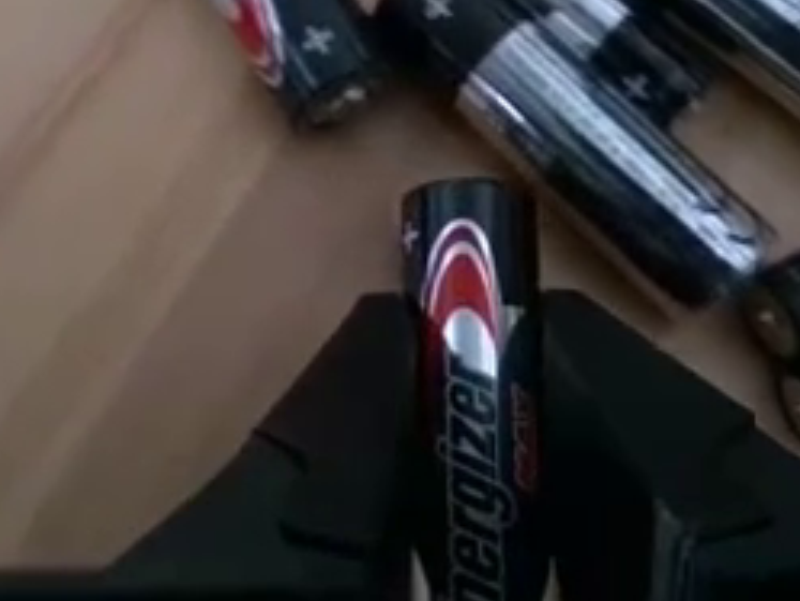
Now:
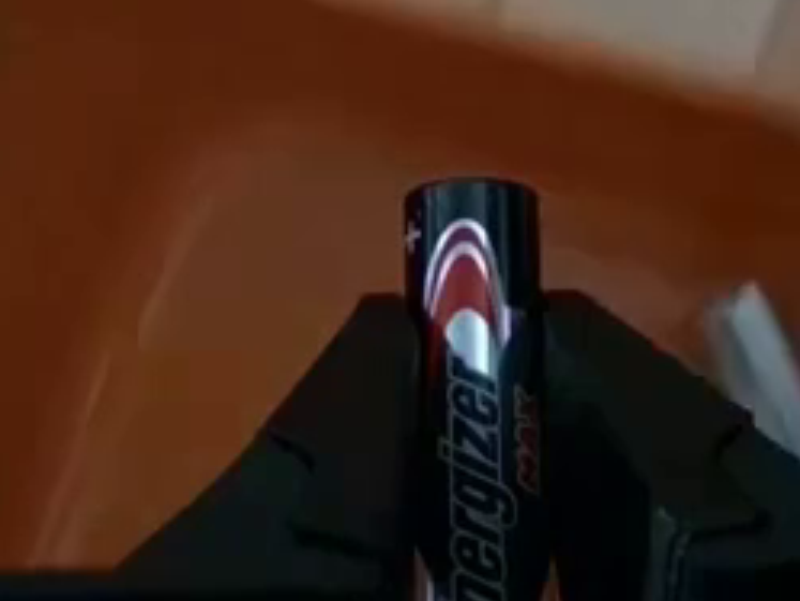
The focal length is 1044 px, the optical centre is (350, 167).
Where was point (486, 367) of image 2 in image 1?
moved
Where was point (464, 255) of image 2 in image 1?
moved
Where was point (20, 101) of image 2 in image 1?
out of view
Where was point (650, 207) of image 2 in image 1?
out of view
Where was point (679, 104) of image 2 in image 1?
out of view
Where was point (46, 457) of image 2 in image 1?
out of view
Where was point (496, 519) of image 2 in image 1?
on the gripper
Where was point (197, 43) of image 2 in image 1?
out of view
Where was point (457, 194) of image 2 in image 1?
on the gripper
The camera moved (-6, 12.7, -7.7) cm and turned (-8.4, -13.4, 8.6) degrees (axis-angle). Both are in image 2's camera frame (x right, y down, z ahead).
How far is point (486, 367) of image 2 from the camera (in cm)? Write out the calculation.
Same point in image 1: it moved, so can't triangulate
Depth ≈ 9.5 cm
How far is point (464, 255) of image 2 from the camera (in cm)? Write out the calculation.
Same point in image 1: it moved, so can't triangulate
Depth ≈ 10.1 cm
